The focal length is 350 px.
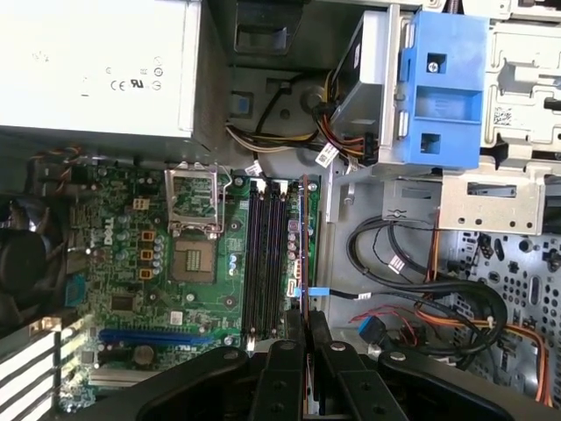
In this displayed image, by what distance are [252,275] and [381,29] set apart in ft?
0.763

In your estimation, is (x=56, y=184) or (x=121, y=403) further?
(x=56, y=184)

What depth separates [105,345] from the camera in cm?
33.7

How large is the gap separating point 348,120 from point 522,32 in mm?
122

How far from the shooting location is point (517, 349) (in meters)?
0.264

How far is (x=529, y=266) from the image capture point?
25.9cm

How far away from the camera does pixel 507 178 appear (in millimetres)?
198

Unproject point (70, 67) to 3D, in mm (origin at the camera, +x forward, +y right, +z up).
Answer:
(191, -118, 82)

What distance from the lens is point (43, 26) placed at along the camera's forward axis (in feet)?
0.624

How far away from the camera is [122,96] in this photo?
0.631 feet

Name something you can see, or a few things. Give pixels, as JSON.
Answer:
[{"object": "ram", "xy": [304, 246]}]

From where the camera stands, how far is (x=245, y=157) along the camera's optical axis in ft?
1.134

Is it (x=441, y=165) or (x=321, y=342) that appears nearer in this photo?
(x=321, y=342)

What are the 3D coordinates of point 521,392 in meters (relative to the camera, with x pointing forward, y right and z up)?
(0.254, 0.178, -0.132)

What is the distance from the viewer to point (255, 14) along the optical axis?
0.632ft

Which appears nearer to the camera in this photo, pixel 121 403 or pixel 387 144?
pixel 121 403

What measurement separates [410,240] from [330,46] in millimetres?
201

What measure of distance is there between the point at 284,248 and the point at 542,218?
203 millimetres
